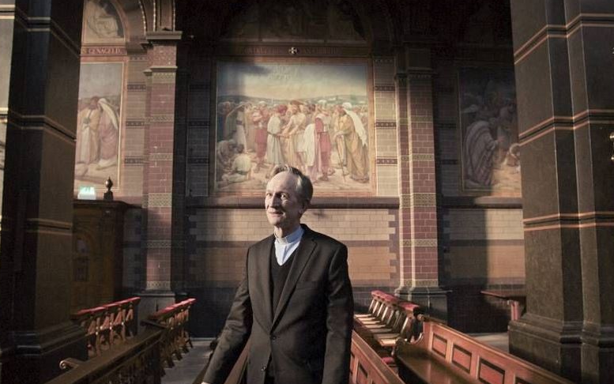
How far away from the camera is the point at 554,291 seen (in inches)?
153

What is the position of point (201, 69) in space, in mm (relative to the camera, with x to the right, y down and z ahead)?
(-2281, -2624, 10440)

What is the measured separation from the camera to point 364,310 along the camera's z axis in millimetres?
9877

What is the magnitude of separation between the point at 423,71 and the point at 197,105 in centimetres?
485

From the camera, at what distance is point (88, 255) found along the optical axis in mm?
9275

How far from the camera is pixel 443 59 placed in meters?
10.8

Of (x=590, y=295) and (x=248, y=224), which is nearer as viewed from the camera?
(x=590, y=295)

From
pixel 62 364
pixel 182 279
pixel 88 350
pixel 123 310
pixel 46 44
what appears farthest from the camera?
pixel 182 279

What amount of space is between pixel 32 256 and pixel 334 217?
690 centimetres

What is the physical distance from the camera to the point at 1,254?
3.71m

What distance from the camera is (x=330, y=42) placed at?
35.3ft

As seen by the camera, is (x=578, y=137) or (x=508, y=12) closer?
(x=578, y=137)

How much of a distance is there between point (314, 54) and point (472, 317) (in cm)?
655

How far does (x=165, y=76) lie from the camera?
9.83m

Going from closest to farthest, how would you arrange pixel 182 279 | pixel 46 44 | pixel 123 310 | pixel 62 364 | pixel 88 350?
pixel 62 364 < pixel 46 44 < pixel 88 350 < pixel 123 310 < pixel 182 279

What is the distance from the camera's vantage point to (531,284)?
4241 millimetres

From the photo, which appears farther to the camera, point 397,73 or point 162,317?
point 397,73

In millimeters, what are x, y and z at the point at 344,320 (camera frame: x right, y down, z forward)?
(151, 523, 1950)

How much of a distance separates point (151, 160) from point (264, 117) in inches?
99.0

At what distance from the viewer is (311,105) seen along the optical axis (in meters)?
10.5

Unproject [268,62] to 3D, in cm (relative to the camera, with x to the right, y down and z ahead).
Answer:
(-85, -284, 1064)

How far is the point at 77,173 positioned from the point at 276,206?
9229 mm

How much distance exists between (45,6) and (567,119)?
4.48 meters
